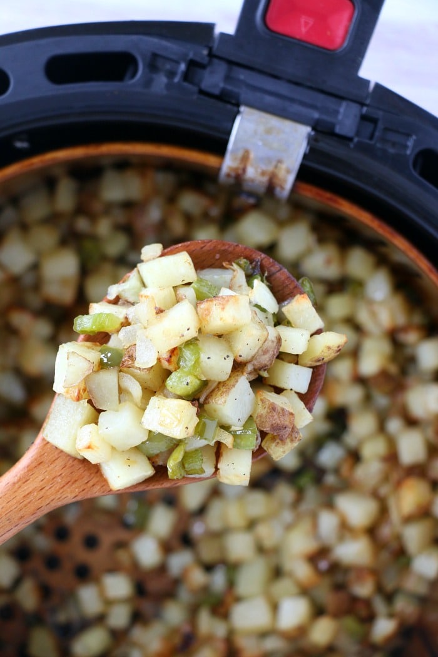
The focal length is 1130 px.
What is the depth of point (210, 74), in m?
0.329
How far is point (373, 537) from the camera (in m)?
0.426
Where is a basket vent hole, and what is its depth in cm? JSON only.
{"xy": [91, 67], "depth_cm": 34.4}
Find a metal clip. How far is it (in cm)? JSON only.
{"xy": [264, 152], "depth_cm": 33.7}
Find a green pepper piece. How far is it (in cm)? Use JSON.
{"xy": [96, 323], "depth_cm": 31.0}
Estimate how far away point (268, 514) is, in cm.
43.6
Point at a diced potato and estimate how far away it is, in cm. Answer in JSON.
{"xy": [67, 422], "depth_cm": 31.6}
